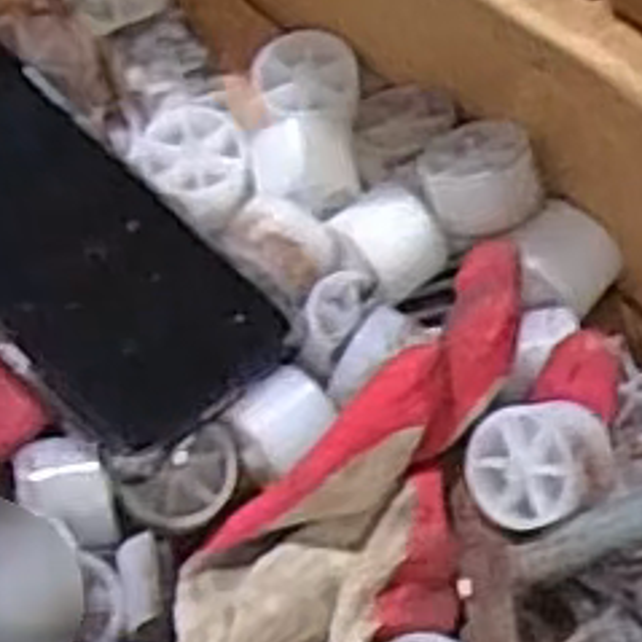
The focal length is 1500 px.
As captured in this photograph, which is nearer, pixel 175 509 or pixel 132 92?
pixel 175 509

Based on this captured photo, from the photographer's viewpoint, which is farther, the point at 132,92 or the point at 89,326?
the point at 132,92

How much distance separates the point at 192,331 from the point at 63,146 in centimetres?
8.0

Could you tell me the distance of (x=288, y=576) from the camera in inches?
17.33

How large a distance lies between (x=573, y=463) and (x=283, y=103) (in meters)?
0.166

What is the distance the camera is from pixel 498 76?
18.36 inches

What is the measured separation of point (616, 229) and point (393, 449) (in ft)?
0.352

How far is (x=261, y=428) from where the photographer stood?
443 mm

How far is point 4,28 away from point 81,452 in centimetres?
15.1

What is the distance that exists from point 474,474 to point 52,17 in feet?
0.695

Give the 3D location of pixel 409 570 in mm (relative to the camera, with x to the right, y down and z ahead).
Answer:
(26, 72, 430)

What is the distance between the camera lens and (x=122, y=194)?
482 mm

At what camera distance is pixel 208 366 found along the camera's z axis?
1.459 ft

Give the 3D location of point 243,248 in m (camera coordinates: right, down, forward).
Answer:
(-0.024, -0.022, 0.471)

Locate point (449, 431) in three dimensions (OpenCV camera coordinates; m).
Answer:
(0.037, 0.032, 0.433)

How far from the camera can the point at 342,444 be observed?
1.404 feet

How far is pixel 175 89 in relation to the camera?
1.674 ft

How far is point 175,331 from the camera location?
45.1 cm

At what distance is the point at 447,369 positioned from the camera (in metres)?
0.419

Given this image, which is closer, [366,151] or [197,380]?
[197,380]

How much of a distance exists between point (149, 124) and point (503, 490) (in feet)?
0.577
